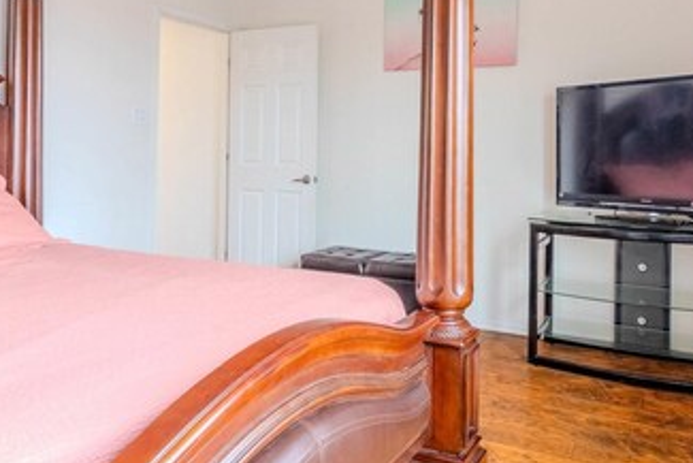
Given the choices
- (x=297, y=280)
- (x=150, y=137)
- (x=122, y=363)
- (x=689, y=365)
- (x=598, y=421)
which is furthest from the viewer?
(x=150, y=137)

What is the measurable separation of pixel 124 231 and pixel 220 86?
5.50ft

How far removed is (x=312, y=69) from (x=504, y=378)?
244 cm

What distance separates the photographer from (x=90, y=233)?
3.55 metres

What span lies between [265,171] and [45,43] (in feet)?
5.94

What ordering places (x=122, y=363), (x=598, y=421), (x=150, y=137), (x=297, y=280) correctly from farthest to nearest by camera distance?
(x=150, y=137), (x=598, y=421), (x=297, y=280), (x=122, y=363)

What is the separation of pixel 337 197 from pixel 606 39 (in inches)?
81.8

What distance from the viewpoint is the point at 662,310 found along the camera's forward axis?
132 inches

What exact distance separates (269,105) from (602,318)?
2683 millimetres

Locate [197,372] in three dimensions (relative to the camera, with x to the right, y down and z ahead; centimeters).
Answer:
(-26, 24, 110)

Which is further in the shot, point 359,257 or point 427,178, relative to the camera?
point 359,257

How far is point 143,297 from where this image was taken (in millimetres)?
1500

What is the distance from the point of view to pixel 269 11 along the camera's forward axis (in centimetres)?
449

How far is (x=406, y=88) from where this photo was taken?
4.04 metres

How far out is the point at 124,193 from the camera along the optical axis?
3.75 m

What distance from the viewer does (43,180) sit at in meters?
3.19

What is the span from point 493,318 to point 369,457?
268 centimetres

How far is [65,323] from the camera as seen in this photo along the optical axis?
1.28 m

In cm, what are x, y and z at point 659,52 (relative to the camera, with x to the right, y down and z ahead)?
(180, -104, 331)

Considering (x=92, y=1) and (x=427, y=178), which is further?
(x=92, y=1)

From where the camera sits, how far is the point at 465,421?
1.92 m

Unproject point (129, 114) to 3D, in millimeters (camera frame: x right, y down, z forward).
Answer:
(-1372, -756, 3707)

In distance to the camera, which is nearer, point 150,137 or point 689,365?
point 689,365
